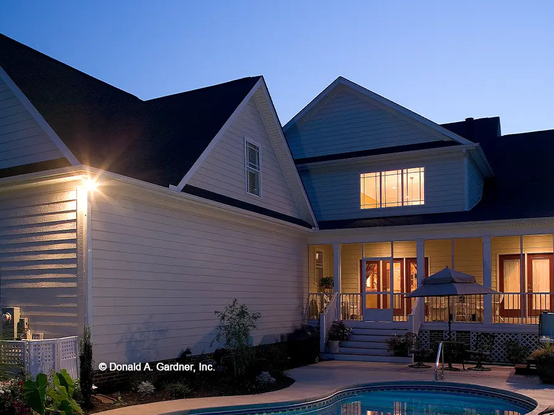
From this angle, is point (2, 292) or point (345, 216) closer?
point (2, 292)

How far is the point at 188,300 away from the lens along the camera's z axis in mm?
13588

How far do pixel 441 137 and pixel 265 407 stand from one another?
486 inches

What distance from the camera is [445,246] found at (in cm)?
2127

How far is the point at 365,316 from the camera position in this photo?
1886 cm

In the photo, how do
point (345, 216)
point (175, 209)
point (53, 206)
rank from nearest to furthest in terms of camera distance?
point (53, 206)
point (175, 209)
point (345, 216)

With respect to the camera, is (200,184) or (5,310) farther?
(200,184)

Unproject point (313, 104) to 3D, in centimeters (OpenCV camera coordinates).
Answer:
(133, -378, 2197)

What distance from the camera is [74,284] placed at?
35.2ft

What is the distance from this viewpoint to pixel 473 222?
17.8 metres

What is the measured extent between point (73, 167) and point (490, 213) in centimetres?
1274

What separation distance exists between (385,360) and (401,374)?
8.56ft

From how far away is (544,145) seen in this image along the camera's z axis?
22.1 meters

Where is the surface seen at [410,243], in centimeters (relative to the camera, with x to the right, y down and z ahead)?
(493, 131, 2196)

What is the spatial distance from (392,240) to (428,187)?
236 centimetres

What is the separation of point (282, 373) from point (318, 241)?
7240 mm

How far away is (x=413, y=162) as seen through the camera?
2015 cm

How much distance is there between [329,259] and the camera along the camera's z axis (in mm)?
22711

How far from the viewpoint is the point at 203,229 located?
14.3 metres

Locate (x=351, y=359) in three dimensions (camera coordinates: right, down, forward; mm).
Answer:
(2214, 4516, 17661)

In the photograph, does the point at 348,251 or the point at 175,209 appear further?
the point at 348,251

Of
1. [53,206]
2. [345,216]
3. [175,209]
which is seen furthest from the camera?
[345,216]

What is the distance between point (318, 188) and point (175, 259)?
9.45 m
